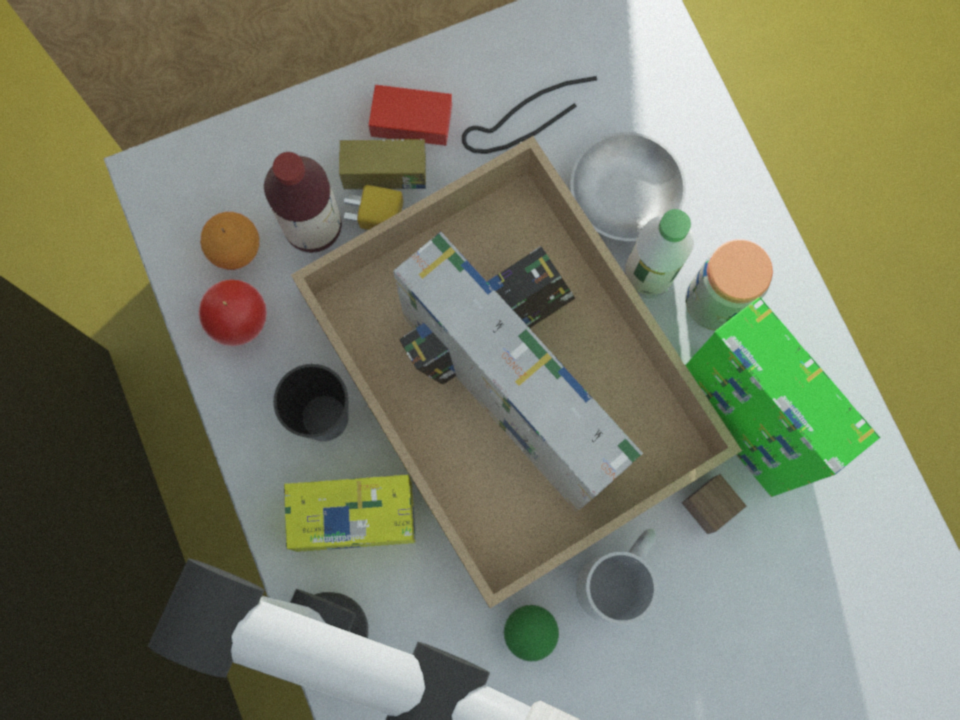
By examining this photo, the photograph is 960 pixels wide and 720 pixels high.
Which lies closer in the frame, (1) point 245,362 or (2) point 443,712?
(2) point 443,712

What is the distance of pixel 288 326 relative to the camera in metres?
1.239

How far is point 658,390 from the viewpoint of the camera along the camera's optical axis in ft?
4.015

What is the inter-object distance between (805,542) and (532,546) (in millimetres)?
291

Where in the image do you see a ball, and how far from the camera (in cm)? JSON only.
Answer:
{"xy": [531, 633], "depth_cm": 111.6}

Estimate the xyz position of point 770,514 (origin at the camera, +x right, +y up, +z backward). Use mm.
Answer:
(311, -165, -1199)

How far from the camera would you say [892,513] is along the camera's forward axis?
3.939 ft

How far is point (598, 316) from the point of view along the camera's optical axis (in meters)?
1.241

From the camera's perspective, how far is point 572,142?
1.287 m

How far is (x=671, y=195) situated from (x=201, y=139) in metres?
0.540

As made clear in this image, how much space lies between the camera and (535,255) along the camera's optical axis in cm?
111.8

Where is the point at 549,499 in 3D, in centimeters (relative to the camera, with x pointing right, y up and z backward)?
(7.4, -14.9, -119.8)

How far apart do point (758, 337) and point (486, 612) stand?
40.9 centimetres

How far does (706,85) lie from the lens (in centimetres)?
130.4

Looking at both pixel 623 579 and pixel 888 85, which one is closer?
pixel 623 579

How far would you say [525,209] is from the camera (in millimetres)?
1266

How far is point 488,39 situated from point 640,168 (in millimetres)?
237

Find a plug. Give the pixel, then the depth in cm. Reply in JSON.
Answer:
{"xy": [374, 206], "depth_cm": 123.2}
